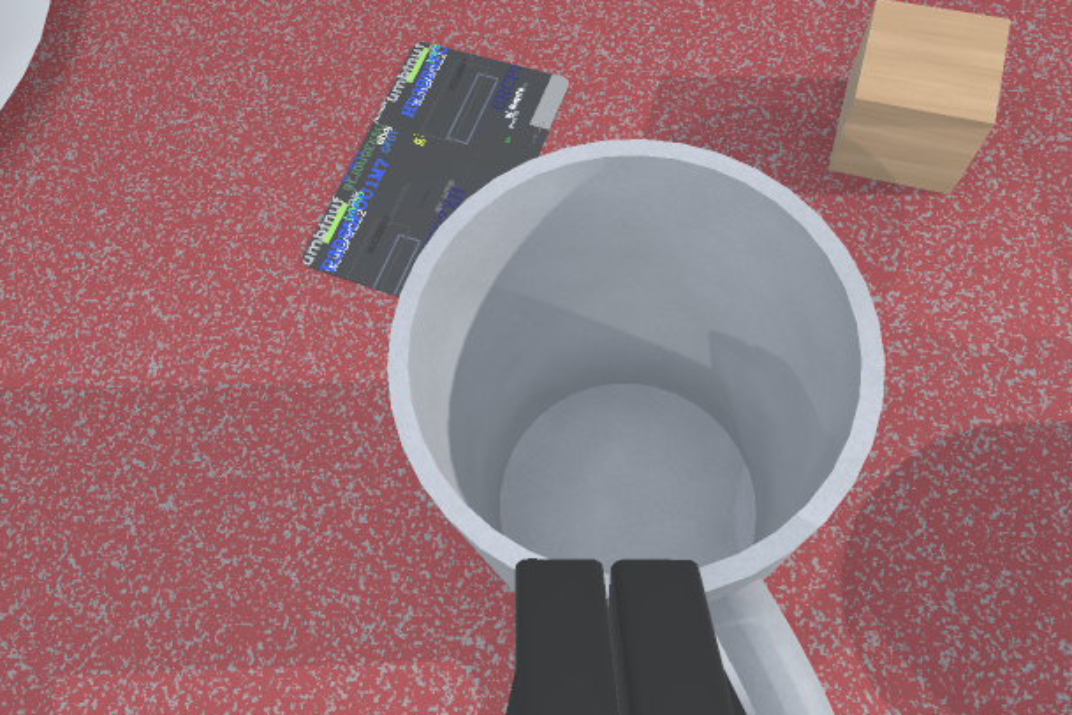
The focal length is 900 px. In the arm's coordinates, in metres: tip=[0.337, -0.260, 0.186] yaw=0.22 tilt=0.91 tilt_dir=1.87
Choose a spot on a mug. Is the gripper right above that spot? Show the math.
Mug: pixel (648, 391)
Where the gripper would land if lowered vertically: (614, 663)
Gap right in the picture ~ 0.012 m
Gap up in the picture ~ 0.066 m
Picture right, in the arm's axes = (cos(yaw), sin(yaw)) = (cos(0.22), sin(0.22)) = (0.976, 0.218)
Picture up, in the arm's axes = (-sin(yaw), cos(yaw)) = (-0.218, 0.976)
Move = gap right * picture right + gap up * picture up = 0.012 * (0.976, 0.218) + 0.066 * (-0.218, 0.976) = (-0.003, 0.067) m
Target = tip + move = (0.337, -0.260) + (-0.003, 0.067) = (0.334, -0.193) m
Length of the move = sqrt((-0.003)**2 + 0.067**2) = 0.067 m
Lined up (within 0.02 m)? 0.067 >= 0.02, so no
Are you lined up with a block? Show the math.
Block: pixel (921, 95)
Where the gripper would land if lowered vertically: (614, 663)
Gap right in the picture ~ 0.083 m
Gap up in the picture ~ 0.131 m
Picture right, in the arm's axes = (cos(yaw), sin(yaw)) = (cos(0.22), sin(0.22)) = (0.976, 0.218)
Picture up, in the arm's axes = (-sin(yaw), cos(yaw)) = (-0.218, 0.976)
Move = gap right * picture right + gap up * picture up = 0.083 * (0.976, 0.218) + 0.131 * (-0.218, 0.976) = (0.052, 0.146) m
Target = tip + move = (0.337, -0.260) + (0.052, 0.146) = (0.389, -0.114) m
Length of the move = sqrt(0.052**2 + 0.146**2) = 0.155 m
Lined up (within 0.02 m)? 0.155 >= 0.02, so no
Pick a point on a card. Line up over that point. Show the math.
Card: pixel (430, 159)
Where the gripper would land if lowered vertically: (614, 663)
Gap right in the picture ~ -0.050 m
Gap up in the picture ~ 0.143 m
Picture right, in the arm's axes = (cos(yaw), sin(yaw)) = (cos(0.22), sin(0.22)) = (0.976, 0.218)
Picture up, in the arm's axes = (-sin(yaw), cos(yaw)) = (-0.218, 0.976)
Move = gap right * picture right + gap up * picture up = -0.050 * (0.976, 0.218) + 0.143 * (-0.218, 0.976) = (-0.080, 0.129) m
Target = tip + move = (0.337, -0.260) + (-0.080, 0.129) = (0.257, -0.131) m
Length of the move = sqrt((-0.080)**2 + 0.129**2) = 0.152 m
Lined up before the move (within 0.02 m)? 0.152 >= 0.02, so no
